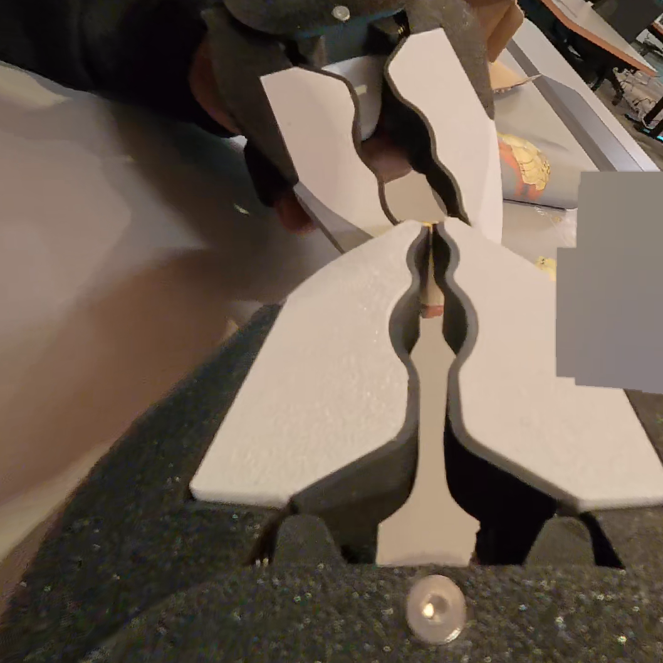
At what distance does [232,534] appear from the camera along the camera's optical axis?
0.067 metres

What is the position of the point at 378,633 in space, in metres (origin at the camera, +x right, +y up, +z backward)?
(0.006, -0.028, -0.053)

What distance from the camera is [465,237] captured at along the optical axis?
11.0cm

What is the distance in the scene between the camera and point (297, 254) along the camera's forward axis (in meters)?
0.253

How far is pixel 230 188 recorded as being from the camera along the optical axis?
26.2 centimetres

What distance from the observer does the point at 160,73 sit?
253 mm

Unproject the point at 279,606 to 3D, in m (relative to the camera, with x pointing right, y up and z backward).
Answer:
(-0.004, -0.026, -0.056)

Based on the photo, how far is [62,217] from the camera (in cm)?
21.7

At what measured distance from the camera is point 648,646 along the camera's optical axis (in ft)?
0.153

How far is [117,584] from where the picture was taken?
0.065 meters

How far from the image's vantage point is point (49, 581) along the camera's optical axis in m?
0.067
